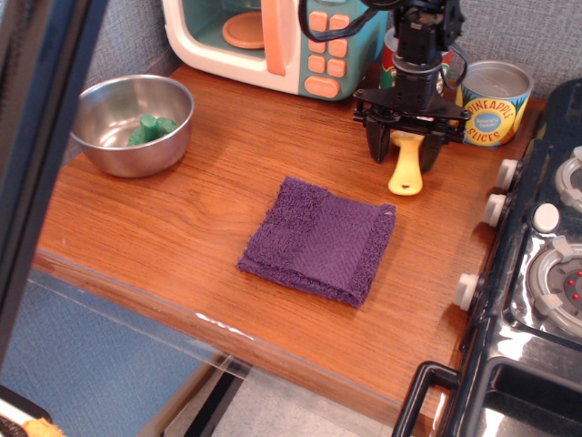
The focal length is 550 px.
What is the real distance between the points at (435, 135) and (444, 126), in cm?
1.1
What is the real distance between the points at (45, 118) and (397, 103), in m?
0.358
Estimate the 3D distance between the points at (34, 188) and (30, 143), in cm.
1.5
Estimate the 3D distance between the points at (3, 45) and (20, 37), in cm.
0.8
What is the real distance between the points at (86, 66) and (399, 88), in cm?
33.8
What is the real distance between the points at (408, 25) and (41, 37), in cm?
33.1
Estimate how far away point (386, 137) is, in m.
0.528
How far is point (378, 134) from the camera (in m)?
0.503
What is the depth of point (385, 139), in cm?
52.7
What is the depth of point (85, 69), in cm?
17.2
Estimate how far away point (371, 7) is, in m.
0.353
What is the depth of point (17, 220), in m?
0.173
